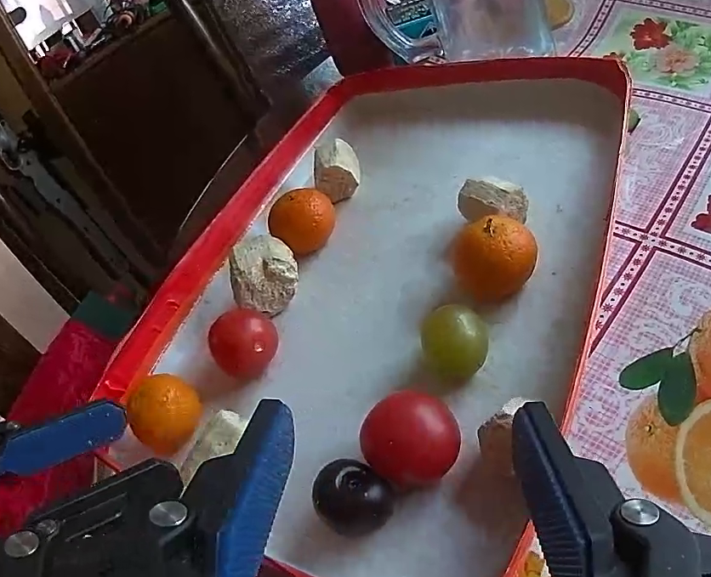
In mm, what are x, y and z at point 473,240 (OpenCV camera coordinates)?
(48, -20, 208)

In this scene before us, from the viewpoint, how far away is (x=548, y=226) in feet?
0.77

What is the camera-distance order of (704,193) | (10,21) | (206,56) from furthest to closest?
(10,21)
(206,56)
(704,193)

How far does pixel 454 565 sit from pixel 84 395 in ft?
1.97

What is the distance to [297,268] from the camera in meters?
0.26

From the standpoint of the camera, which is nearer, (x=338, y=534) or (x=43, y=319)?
(x=338, y=534)

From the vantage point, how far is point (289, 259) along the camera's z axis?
25.4cm

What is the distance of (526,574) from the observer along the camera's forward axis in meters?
0.14

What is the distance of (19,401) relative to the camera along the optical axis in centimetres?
62.5

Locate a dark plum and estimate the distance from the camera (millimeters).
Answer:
(352,496), 157 millimeters

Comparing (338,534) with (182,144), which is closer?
(338,534)

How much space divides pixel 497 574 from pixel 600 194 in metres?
0.18

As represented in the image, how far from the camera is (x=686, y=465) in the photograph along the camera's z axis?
0.14 meters

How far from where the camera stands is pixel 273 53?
0.71m

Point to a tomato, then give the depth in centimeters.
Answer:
(409, 437), 16.1 centimeters

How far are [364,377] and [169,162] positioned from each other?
3.674 ft

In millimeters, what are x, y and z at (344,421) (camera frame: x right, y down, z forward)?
(-5, 53, 205)

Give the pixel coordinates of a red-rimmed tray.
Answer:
[599,237]

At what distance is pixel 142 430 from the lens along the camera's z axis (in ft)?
0.71

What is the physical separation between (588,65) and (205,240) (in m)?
0.25
